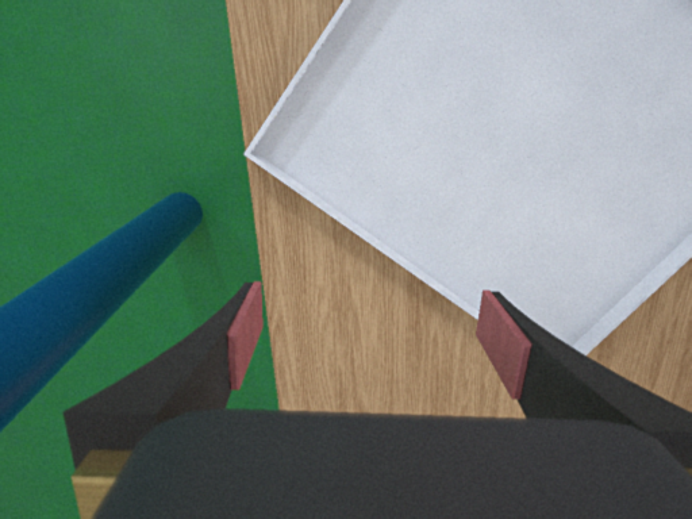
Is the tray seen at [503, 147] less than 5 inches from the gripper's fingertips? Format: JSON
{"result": false}
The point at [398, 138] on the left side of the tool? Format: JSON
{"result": false}
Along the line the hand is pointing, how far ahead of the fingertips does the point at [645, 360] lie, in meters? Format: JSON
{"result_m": 0.197}
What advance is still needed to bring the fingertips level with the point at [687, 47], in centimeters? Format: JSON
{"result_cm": 18.4}
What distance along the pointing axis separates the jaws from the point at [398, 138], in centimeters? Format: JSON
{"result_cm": 18.0}
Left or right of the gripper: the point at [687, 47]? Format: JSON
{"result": "right"}
